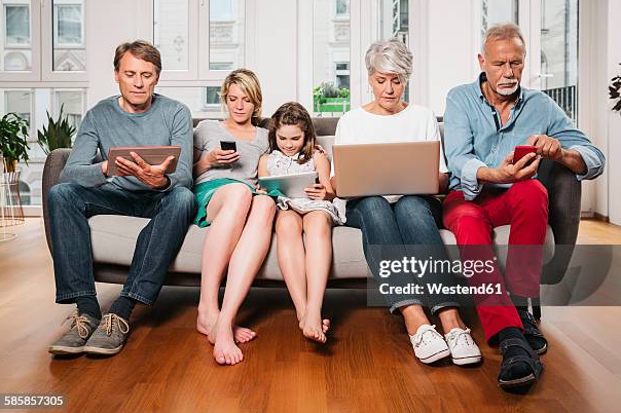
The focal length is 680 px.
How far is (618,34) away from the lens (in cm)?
540

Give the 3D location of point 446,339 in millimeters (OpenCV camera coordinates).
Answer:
(424, 414, 2108)

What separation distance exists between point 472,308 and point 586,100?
12.2ft

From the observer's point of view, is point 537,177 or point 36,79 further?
point 36,79

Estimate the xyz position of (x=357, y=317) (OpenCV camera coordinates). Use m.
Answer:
(0.18, 0.44, 2.68)

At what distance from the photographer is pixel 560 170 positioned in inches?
93.3

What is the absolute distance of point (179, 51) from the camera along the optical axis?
5686mm

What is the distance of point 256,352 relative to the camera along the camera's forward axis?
2208 mm

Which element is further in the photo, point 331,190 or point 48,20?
point 48,20

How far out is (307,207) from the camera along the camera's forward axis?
97.4 inches

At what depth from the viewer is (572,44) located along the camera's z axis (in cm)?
592

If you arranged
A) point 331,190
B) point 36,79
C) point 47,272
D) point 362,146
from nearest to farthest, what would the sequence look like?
1. point 362,146
2. point 331,190
3. point 47,272
4. point 36,79

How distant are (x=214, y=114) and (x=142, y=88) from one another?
10.6 feet

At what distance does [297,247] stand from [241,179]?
513mm

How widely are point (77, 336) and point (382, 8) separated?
14.4ft

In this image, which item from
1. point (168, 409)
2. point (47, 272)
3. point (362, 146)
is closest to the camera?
point (168, 409)

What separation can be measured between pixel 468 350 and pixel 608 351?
536mm

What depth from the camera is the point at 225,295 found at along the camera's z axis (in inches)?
89.4

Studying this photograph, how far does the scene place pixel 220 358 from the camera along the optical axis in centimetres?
210

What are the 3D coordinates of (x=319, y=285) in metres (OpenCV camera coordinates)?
(0.03, 0.26, 2.25)

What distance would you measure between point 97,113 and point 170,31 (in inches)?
126

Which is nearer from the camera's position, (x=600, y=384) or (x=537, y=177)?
(x=600, y=384)

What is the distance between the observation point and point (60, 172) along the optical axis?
257 centimetres
